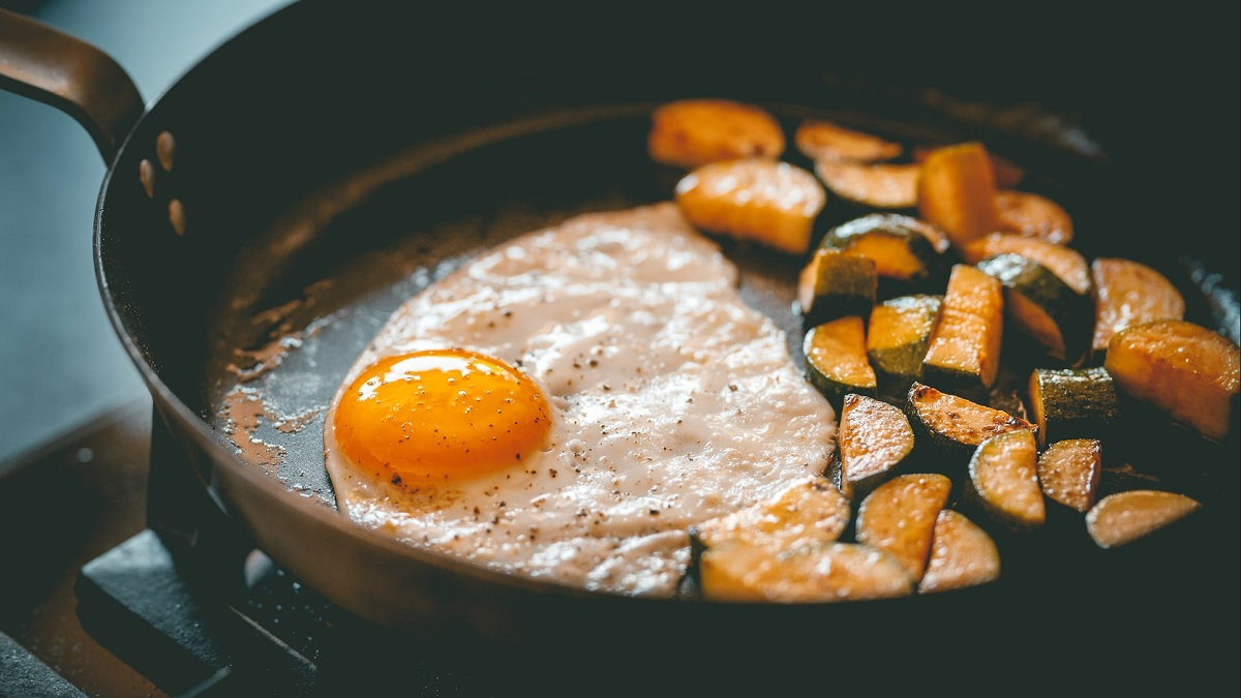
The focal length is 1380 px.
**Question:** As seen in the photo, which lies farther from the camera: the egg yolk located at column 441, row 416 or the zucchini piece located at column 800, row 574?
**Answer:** the egg yolk

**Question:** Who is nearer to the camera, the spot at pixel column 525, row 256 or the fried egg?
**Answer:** the fried egg

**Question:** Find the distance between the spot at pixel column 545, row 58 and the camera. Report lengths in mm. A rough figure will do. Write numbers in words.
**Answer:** four hundred millimetres

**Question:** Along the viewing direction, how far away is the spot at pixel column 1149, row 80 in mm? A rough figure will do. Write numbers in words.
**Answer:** three hundred sixty-four millimetres

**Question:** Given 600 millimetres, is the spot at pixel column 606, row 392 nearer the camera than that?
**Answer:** yep

